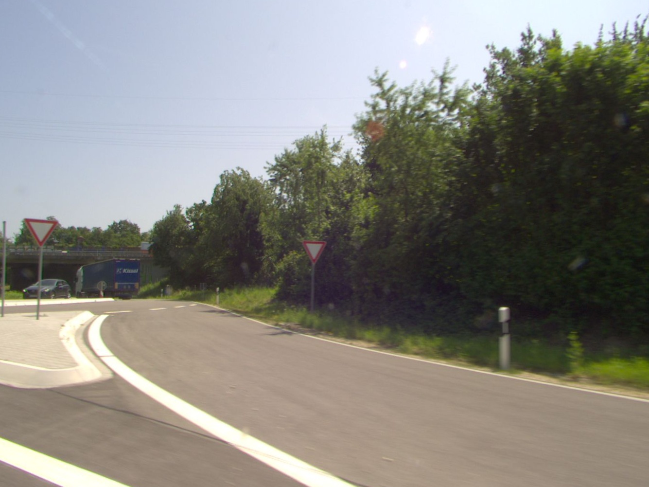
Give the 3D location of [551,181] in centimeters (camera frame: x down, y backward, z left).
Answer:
(-154, -1262, -591)

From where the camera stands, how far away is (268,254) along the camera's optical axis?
44096 millimetres

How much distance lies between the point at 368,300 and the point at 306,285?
8.10 m

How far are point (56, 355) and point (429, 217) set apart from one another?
36.8 ft

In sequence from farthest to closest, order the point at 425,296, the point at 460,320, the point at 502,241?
the point at 425,296
the point at 460,320
the point at 502,241

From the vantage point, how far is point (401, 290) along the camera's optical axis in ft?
56.0

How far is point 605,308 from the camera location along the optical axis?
11.9 m

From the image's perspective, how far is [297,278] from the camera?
23.9 meters

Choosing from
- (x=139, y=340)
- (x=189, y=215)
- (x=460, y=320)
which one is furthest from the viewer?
(x=189, y=215)

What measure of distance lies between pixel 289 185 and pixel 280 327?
40.8 feet

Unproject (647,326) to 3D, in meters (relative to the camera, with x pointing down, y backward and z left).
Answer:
(1.76, -10.52, -7.06)

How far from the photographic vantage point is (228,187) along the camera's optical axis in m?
42.8

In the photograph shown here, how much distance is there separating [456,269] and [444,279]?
57 cm

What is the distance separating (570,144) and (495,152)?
2.22m

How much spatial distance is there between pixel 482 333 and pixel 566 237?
3.31 metres

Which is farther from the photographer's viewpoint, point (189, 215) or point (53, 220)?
point (189, 215)

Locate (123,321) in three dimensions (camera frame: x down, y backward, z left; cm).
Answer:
(233, -1463, 625)

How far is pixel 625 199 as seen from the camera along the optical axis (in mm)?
11521

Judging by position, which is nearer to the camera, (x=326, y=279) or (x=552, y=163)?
(x=552, y=163)

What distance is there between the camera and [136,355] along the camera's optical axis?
27.2ft

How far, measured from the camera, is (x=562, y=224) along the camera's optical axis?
486 inches

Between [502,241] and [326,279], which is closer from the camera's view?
[502,241]

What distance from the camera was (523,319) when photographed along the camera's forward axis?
13266 millimetres
